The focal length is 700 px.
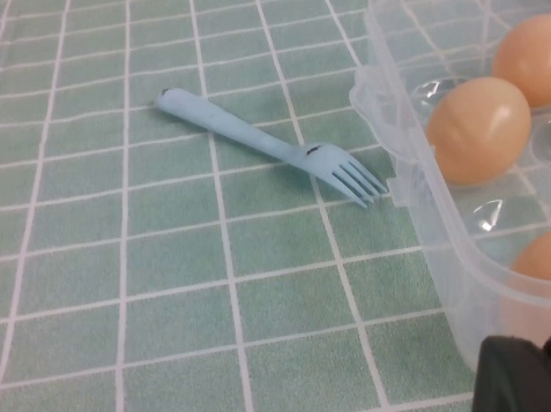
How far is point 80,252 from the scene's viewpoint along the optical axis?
336mm

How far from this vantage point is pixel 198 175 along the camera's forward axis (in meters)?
0.372

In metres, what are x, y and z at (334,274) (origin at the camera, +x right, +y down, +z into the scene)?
(0.026, 0.030, 0.303)

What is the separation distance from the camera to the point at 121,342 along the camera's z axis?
0.947ft

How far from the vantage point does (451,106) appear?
32.3 cm

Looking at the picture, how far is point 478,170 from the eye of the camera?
1.044 ft

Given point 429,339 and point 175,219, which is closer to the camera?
point 429,339

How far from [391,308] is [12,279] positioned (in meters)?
0.175

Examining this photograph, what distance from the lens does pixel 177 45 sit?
0.490 m

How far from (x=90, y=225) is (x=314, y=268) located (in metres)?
0.120

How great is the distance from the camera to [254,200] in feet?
1.149

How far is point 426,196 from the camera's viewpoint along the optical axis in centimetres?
26.2

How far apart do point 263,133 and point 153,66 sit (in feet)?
0.421

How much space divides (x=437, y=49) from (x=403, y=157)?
0.486 ft

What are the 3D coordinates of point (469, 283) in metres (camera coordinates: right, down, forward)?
(0.060, 0.024, 0.219)

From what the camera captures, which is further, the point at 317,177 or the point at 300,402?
the point at 317,177

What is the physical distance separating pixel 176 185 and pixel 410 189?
130mm

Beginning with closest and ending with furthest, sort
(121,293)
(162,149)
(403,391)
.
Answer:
(403,391) < (121,293) < (162,149)

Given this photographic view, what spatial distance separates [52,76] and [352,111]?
210 millimetres

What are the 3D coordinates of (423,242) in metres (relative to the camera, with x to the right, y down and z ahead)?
(0.064, 0.016, 0.302)

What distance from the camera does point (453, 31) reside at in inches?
15.93

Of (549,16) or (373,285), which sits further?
(549,16)

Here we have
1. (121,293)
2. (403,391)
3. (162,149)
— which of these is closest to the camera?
(403,391)
